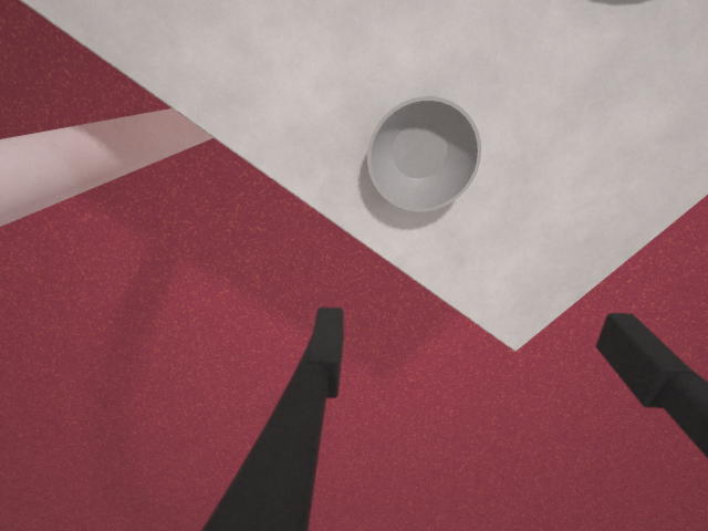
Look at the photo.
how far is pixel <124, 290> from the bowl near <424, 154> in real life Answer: 144.7 cm
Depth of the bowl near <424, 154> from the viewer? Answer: 34.8 cm
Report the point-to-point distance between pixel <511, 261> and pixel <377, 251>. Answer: 13.8 cm
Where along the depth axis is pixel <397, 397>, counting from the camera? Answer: 163.2 cm
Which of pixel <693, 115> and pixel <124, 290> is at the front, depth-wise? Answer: Pixel <693, 115>
